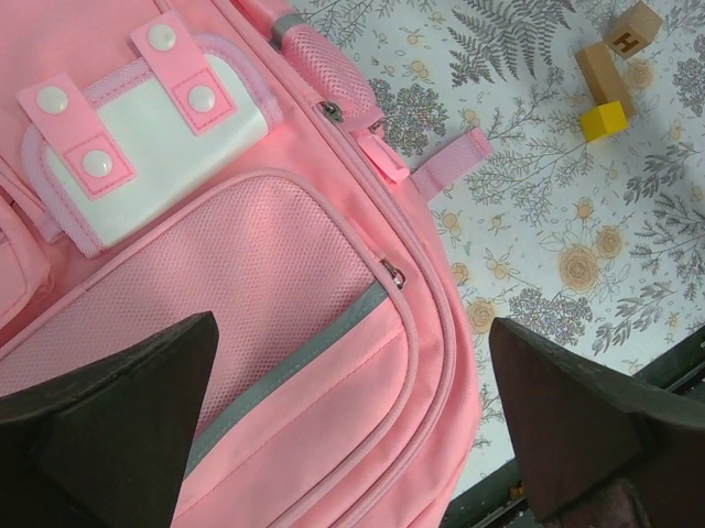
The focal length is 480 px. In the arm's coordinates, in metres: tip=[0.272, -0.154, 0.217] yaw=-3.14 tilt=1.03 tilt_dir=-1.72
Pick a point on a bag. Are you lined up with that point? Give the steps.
Bag: at (123, 129)
Where the gripper would land if lowered vertically: (307, 330)
Gap right in the image: about -0.089 m
Gap up in the image: about 0.095 m
Image right, in the arm's axes = (cos(yaw), sin(yaw)) = (cos(-3.14), sin(-3.14)) = (-1.000, -0.002)
Image up, in the arm's axes = (-sin(yaw), cos(yaw)) = (0.002, -1.000)
Move = gap right * image right + gap up * image up = -0.089 * (-1.000, -0.002) + 0.095 * (0.002, -1.000) = (0.089, -0.095) m
Target = tip + move = (0.272, -0.154) + (0.089, -0.095) = (0.361, -0.249) m
Length of the move = sqrt(0.089^2 + (-0.095)^2) = 0.130 m
Lined up (within 0.02 m)? 0.130 >= 0.02, so no
